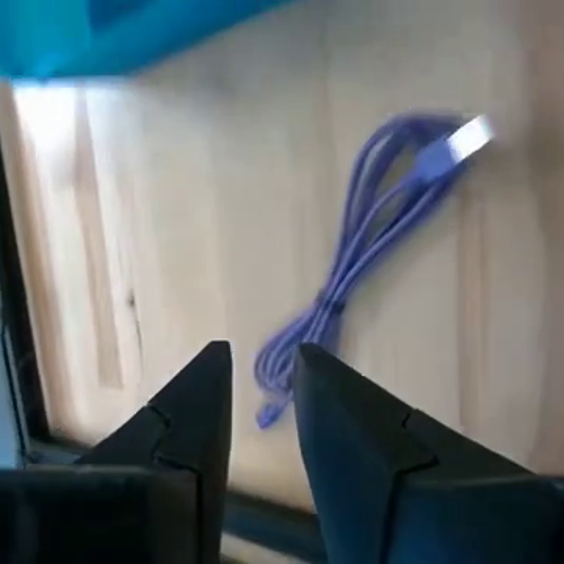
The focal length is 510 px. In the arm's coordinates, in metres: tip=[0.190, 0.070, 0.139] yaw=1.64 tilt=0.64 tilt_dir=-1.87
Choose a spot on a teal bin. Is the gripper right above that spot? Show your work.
Teal bin: pixel (52, 38)
Spot straight below the gripper: (423, 293)
Error right in the picture ≈ -0.160 m
Error up in the picture ≈ 0.121 m
Picture right, in the arm's axes = (cos(yaw), sin(yaw)) = (cos(1.64), sin(1.64)) = (-0.069, 0.998)
Picture up, in the arm's axes = (-sin(yaw), cos(yaw)) = (-0.998, -0.069)
Move = error right × picture right + error up × picture up = -0.160 × (-0.069, 0.998) + 0.121 × (-0.998, -0.069) = (-0.110, -0.168) m
Goal = tip + move = (0.190, 0.070) + (-0.110, -0.168) = (0.080, -0.098) m
Length of the move = √((-0.110)² + (-0.168)²) = 0.201 m
Lined up (within 0.02 m)? 0.201 ≥ 0.02, so no
